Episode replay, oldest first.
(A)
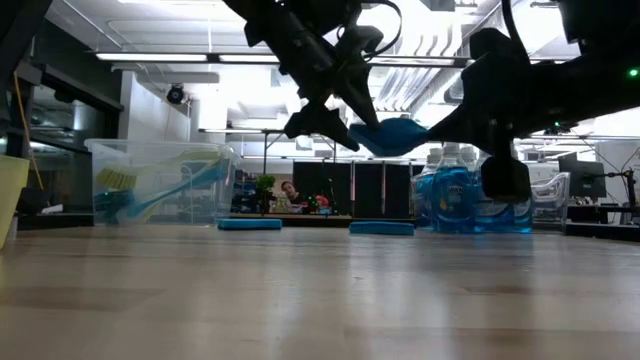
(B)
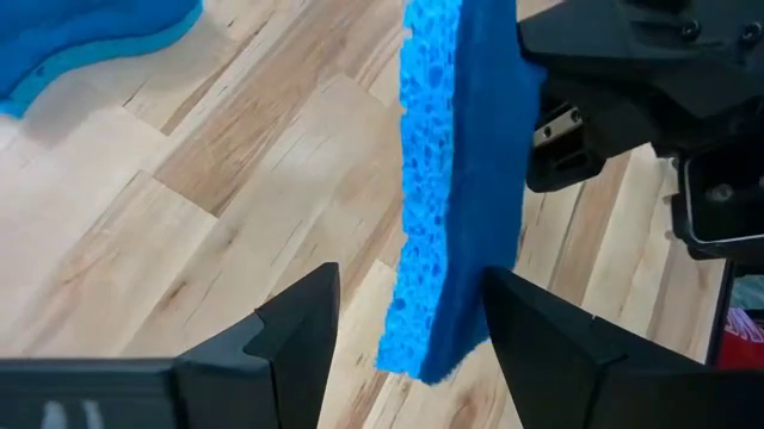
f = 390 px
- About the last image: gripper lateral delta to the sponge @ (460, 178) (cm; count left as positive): -0.9
